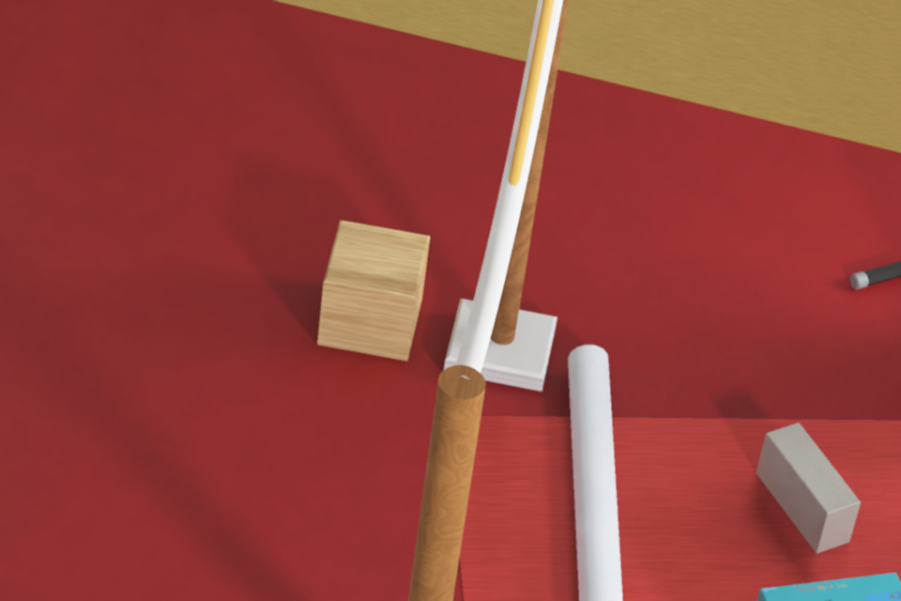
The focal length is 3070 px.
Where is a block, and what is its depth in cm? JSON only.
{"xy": [808, 487], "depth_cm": 180.8}
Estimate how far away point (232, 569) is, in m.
1.770
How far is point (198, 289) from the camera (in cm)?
192.9
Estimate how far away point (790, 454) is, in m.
1.826
